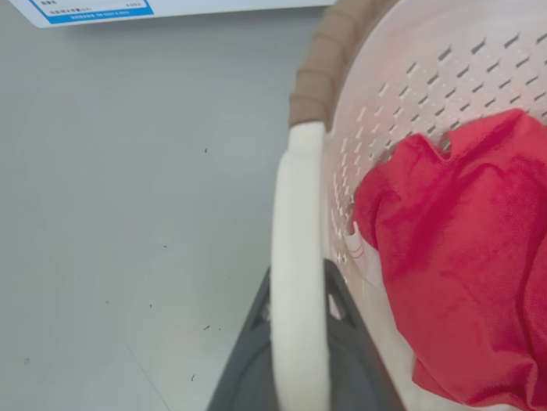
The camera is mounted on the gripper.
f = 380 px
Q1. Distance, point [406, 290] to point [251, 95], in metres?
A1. 0.166 m

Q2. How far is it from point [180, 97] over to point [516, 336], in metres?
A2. 0.251 m

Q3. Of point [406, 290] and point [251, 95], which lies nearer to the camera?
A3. Point [406, 290]

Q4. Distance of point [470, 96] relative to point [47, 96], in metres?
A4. 0.280 m

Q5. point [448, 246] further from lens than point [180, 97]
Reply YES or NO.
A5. NO

